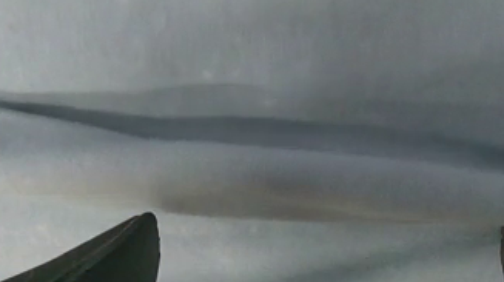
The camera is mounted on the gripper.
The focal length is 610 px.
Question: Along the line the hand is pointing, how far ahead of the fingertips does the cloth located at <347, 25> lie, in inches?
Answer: 1.0 in

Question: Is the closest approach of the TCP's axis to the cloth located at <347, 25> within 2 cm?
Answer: no

